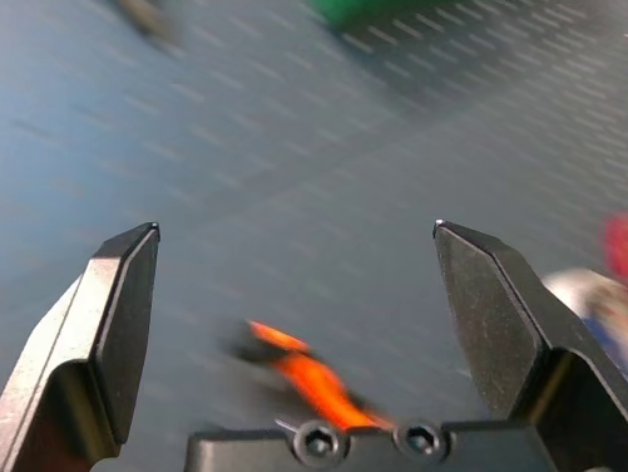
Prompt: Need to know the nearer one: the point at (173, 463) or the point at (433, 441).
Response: point at (433, 441)

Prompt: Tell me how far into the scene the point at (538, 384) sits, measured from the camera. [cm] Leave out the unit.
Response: 8.6

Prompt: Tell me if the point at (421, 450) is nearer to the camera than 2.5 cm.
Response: No

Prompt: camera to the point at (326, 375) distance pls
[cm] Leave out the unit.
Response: 26.2

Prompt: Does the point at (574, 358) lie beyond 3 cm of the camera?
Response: Yes

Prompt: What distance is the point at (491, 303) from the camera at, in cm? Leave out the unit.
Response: 10.1

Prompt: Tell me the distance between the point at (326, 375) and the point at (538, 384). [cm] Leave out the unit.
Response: 18.5

